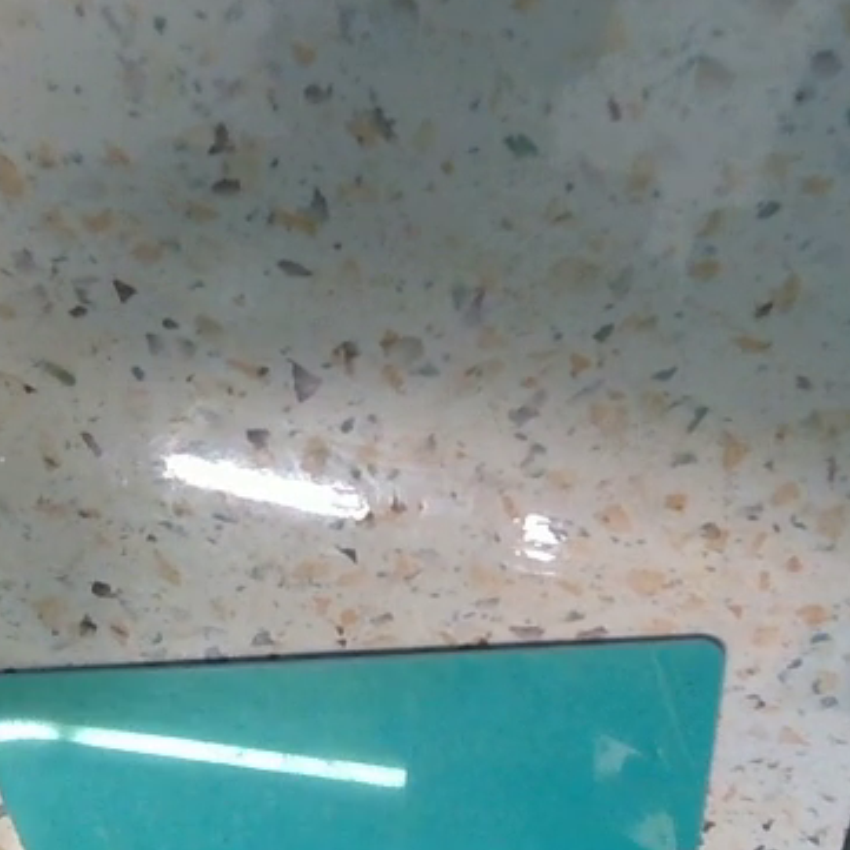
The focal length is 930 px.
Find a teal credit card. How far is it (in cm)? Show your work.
Position in the image: (446, 799)
Edges: (14, 822), (705, 789)
Size in pixels = √((705 - 14)² + (822 - 789)²) = 692 px
True size ≈ 8.6 cm
Depth = focal length × true size / size in pixels = 930 × 8.6 / 692 = 11.6 cm
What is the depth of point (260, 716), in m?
0.106
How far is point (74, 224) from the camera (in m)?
0.077
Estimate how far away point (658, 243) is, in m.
0.077
